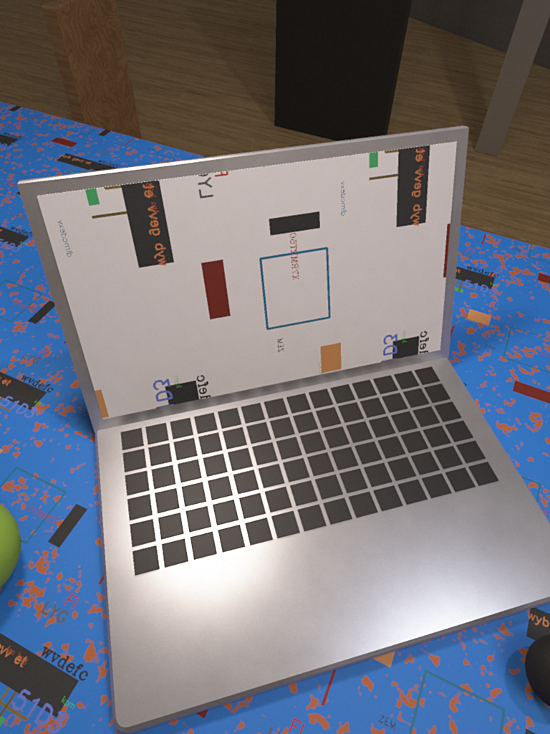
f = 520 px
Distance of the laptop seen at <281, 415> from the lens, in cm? 41.6
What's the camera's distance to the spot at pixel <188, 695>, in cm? 29.6
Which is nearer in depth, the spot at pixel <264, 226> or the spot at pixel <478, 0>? spot at pixel <264, 226>
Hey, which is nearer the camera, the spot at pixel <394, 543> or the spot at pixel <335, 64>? spot at pixel <394, 543>
